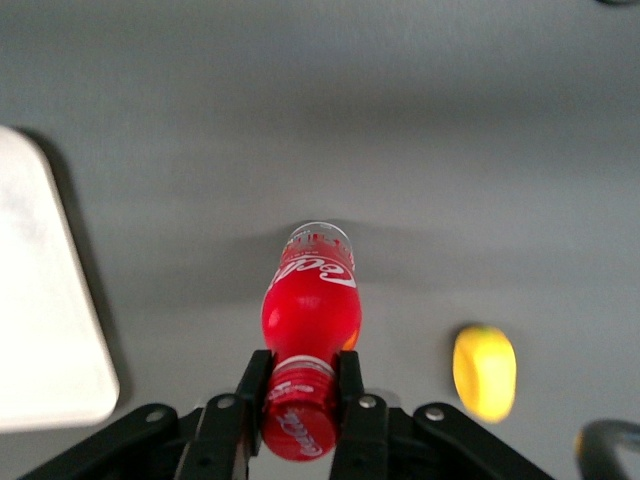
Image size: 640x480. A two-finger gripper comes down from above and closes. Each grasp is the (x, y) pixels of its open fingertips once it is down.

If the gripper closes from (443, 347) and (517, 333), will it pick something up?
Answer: Yes

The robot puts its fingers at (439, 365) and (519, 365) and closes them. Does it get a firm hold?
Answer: Yes

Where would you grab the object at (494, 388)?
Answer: [[434, 371], [526, 354]]

